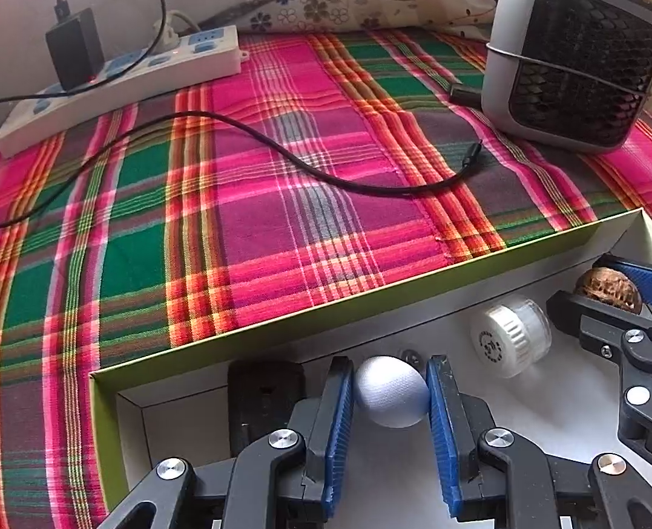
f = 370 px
- For pixel (121, 159) and pixel (505, 473), which is farther from the camera?
- pixel (121, 159)
- For pixel (210, 14) and pixel (550, 130), which is farther from the camera?
- pixel (210, 14)
- For pixel (615, 297) and pixel (463, 126), which is farther from the camera?
- pixel (463, 126)
- Give me the depth of pixel (517, 370).
- 11.2 centimetres
- Estimate how far pixel (121, 159) lies from pixel (210, 14) in the physical scene.
- 23.1 centimetres
